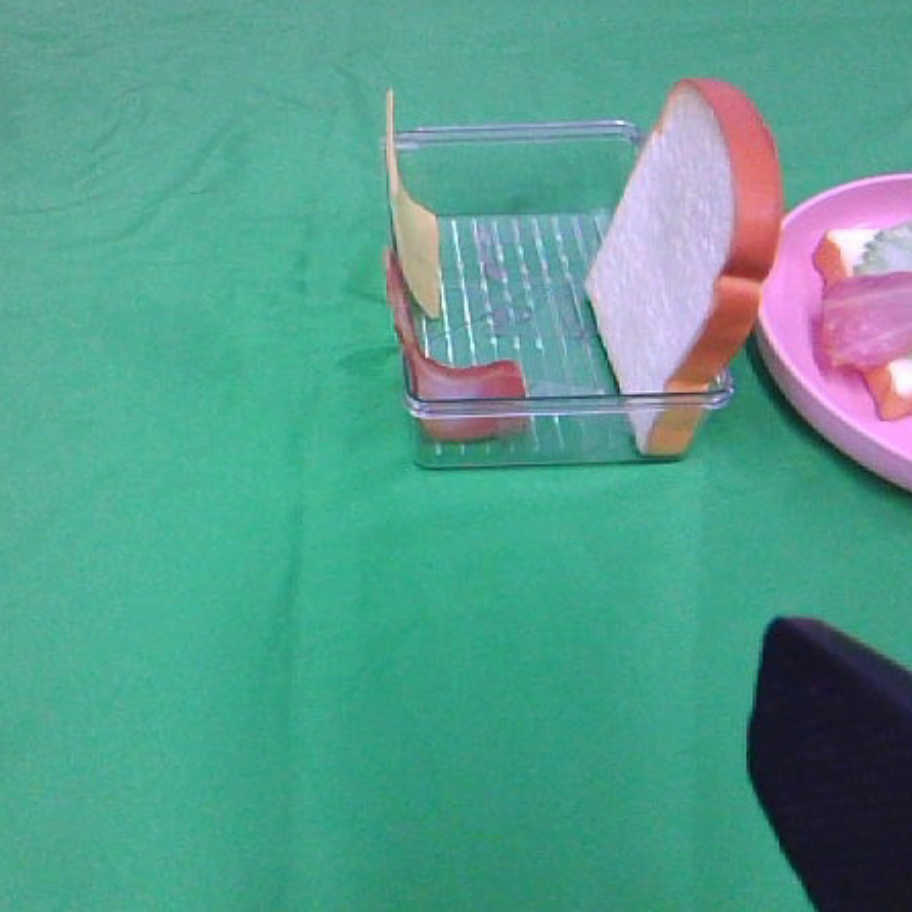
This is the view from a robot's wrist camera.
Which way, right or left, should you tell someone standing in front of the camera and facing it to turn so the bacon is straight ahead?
left

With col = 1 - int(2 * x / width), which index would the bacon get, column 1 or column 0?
column 0

